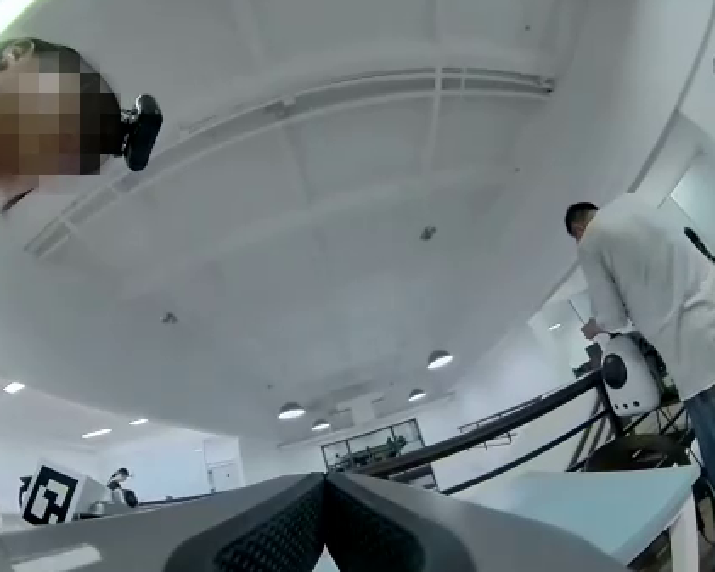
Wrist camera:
Q: Camera-to-pixel x=233, y=168 range? (in meters) Roughly is fine.
A: 2.3
Q: Give me the range from the camera to pixel x=162, y=297. (in meters) Roughly is fine.
A: 2.9
Q: Need depth of pixel x=296, y=177 from the camera. (in meters) Roughly is fine.
A: 2.6
Q: does pixel x=226, y=253 sit further than 2 metres away from the lens
(Y/N)
A: Y
Q: Pixel x=226, y=253 and pixel x=535, y=287: distance? (in meters) Roughly is fine.
A: 4.4
Q: How far is it from pixel x=182, y=153 over to pixel x=296, y=177? (in meters) Roughly is fine.
A: 1.1
Q: Camera distance of pixel x=535, y=287? (in meters) Roughly is fine.
A: 3.7
